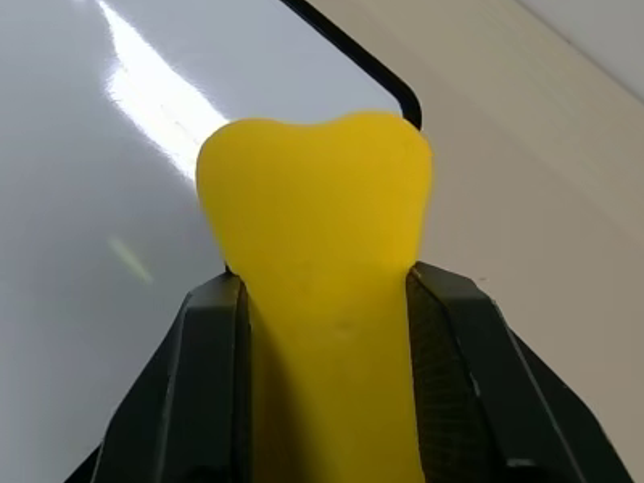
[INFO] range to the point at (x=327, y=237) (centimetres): 9.7
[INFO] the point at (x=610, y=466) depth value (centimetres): 6.7
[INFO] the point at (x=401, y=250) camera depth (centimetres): 9.9
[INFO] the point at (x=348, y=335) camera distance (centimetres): 9.6
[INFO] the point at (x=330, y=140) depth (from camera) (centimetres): 10.0
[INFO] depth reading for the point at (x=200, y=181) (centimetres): 9.8
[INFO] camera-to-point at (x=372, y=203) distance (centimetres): 9.9
